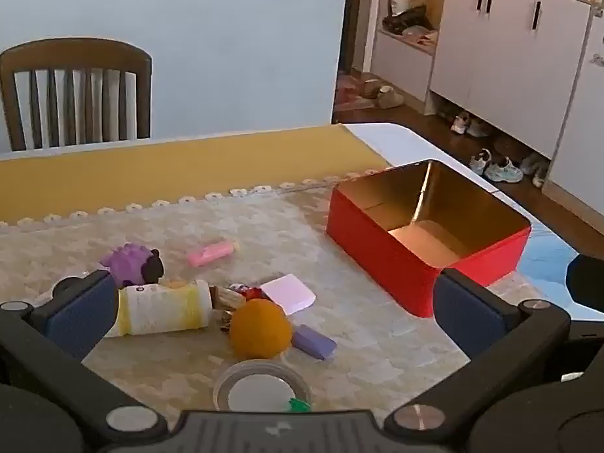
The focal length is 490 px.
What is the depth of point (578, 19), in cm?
185.0
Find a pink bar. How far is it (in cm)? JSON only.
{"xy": [211, 252], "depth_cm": 51.1}
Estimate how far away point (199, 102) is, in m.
1.476
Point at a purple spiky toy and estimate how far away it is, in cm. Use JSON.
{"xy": [131, 263], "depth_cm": 44.3}
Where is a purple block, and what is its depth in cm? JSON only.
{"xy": [315, 342], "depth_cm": 41.1}
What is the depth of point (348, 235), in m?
0.541
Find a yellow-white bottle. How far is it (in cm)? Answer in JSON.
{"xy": [164, 308], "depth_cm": 40.3}
